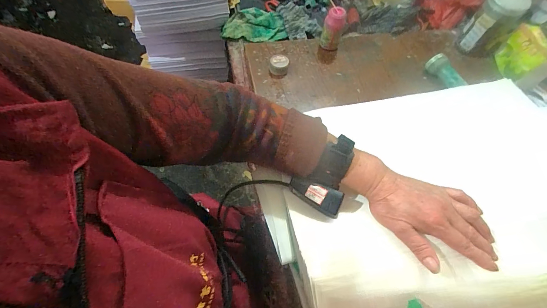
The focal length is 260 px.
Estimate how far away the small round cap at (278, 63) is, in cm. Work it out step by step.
Opposite edges: (279, 54), (279, 76)
Real size ~ 5.0 cm
Apparent size = 76 - 54 = 22 px
Distance from the camera = focal length * real size / apparent size = 260 * 5.0 / 22 = 59.1 cm
